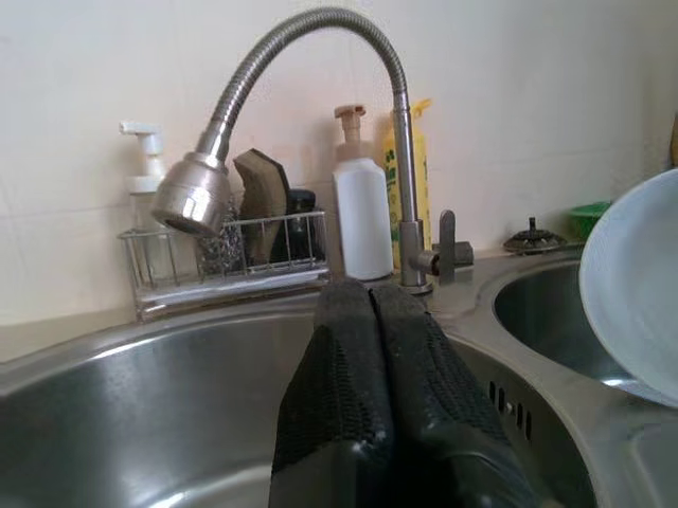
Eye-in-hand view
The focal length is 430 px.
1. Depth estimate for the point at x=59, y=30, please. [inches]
Around 16.4 inches
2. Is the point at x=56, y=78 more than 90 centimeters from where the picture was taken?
Nope
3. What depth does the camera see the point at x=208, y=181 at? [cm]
Around 23.4 centimeters
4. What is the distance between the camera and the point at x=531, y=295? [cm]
Around 45.7 centimeters
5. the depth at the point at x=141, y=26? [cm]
Around 43.2 centimeters
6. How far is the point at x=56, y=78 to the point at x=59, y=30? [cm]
Around 4.6 centimeters
